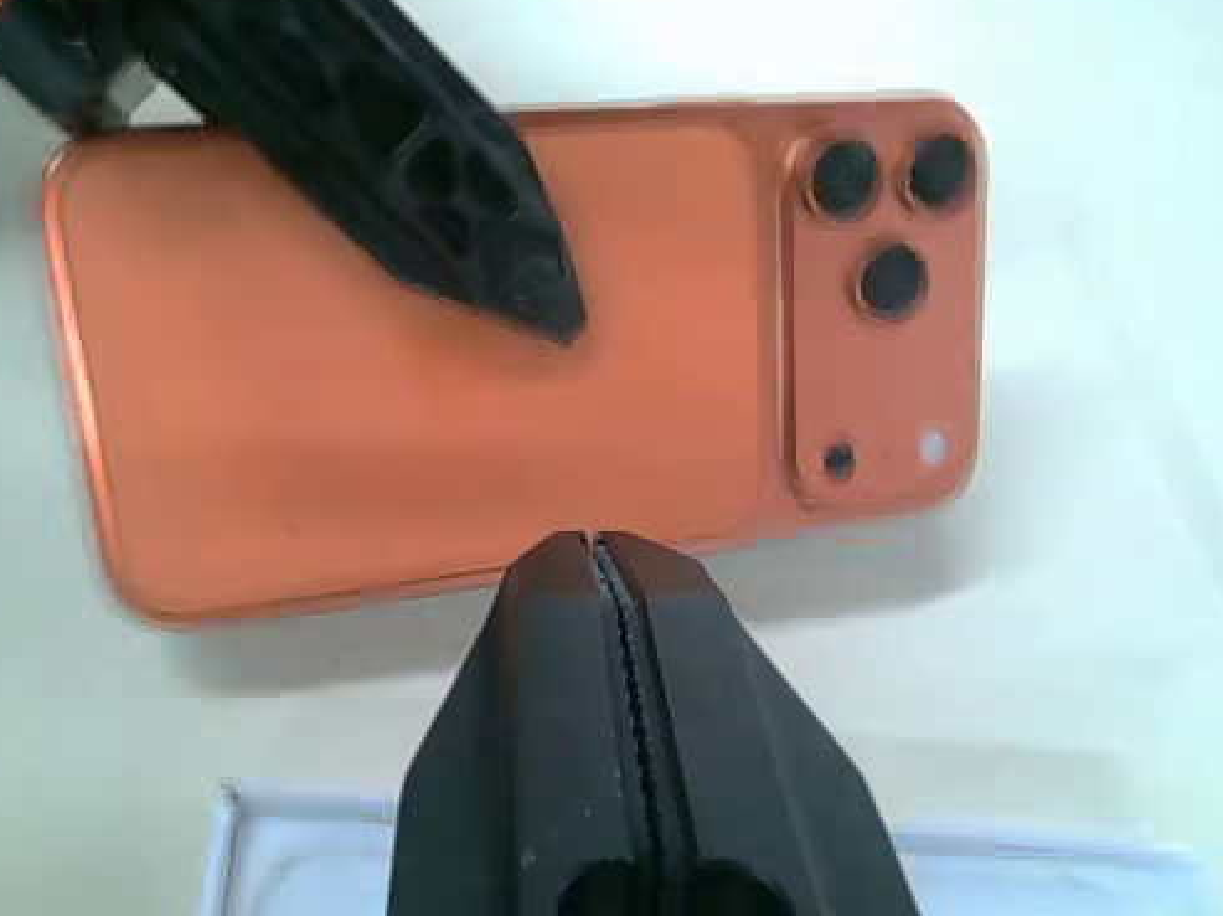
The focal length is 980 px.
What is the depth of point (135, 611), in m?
0.16
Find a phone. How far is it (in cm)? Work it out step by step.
Pixel: (834, 386)
Endpoints: (68, 381), (977, 337)
Apparent size = sqrt((977 - 68)^2 + (381 - 337)^2) = 910 px
Actual size: about 16.0 cm
Distance from the camera = focal length * actual size / apparent size = 980 * 16.0 / 910 = 17.2 cm
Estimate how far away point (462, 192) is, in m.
0.14
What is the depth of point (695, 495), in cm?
17.3
